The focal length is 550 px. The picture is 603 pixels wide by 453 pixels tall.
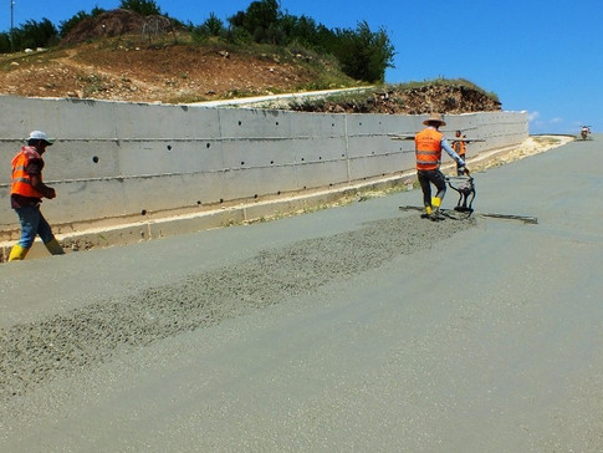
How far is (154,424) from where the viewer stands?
10.4 ft

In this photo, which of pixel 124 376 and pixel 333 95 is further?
pixel 333 95

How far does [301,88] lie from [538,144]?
1379 cm

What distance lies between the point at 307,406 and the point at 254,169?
778 centimetres

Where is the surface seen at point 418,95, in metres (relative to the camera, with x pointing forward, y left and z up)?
(25.86, -5.55, 6.22)

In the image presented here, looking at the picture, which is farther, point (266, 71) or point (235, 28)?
point (235, 28)

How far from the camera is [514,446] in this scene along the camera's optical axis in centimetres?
297

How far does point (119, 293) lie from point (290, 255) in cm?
217

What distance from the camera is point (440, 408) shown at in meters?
3.30

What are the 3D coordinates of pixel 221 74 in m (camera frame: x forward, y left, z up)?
(28.21, 4.07, 7.81)

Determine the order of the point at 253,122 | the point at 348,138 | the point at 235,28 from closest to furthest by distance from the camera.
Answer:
the point at 253,122 → the point at 348,138 → the point at 235,28

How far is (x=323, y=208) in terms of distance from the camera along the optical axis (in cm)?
1148

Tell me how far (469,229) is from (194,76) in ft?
71.6

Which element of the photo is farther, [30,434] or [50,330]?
[50,330]

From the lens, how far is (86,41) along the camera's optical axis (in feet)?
110

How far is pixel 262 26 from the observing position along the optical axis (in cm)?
4486

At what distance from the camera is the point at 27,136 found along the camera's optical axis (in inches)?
276

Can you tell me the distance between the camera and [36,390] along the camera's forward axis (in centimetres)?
349

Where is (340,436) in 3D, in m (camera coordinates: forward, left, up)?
(3.05, -0.22, -1.17)

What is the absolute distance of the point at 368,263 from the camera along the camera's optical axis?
21.3 ft

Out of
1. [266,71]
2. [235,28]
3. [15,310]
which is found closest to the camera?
[15,310]

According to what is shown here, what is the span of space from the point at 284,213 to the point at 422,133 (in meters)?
3.16

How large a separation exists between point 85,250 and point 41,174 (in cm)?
117
